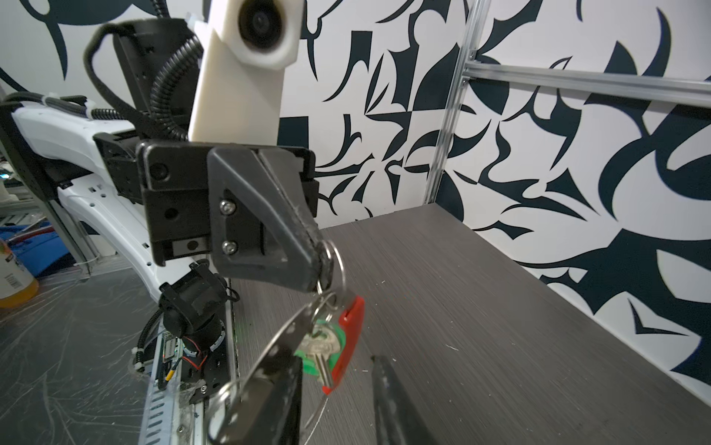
How far off is the spot at pixel x=277, y=72 from whoever took this picture?
[A] 6.0 cm [B] 4.0 cm [C] 8.9 cm [D] 13.3 cm
Answer: D
How far off is the spot at pixel x=47, y=37 from whoever took this picture?
[A] 166.9 cm [B] 82.8 cm [C] 41.1 cm
Answer: C
How far off is the spot at pixel x=528, y=269 from whoever took this picture?
[A] 644.7 cm [B] 67.4 cm [C] 303.6 cm [D] 143.0 cm
Answer: B
